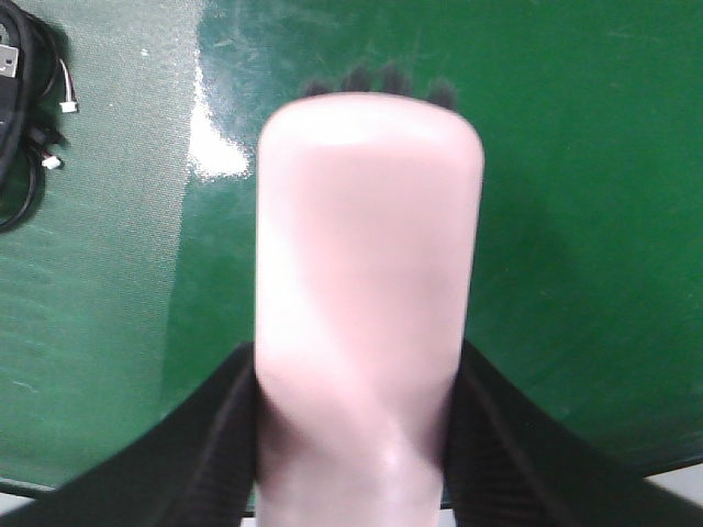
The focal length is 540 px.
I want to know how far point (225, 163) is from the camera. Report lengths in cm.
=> 26.4
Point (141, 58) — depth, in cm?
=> 25.8
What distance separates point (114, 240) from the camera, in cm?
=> 27.2
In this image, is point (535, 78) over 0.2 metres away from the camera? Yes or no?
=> yes
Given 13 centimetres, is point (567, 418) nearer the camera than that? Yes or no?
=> no
